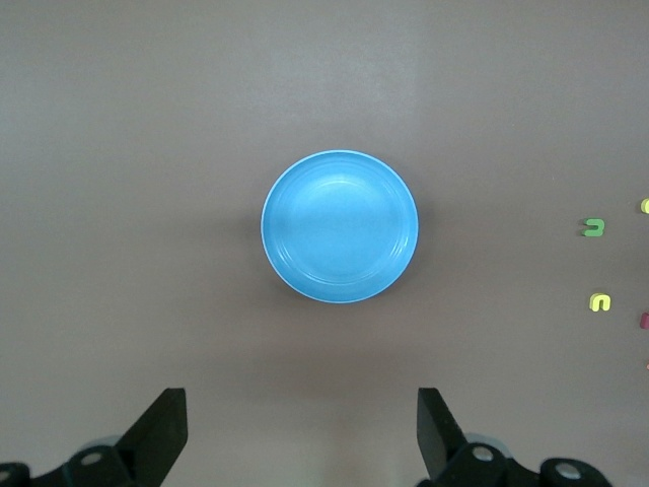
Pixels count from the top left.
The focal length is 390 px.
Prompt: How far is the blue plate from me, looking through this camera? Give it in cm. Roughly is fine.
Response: Looks like 51cm.

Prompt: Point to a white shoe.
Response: This photo doesn't show any white shoe.

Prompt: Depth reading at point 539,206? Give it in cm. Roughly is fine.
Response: Depth: 51cm.

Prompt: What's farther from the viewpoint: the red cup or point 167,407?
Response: No red cup in view, so I can't say.

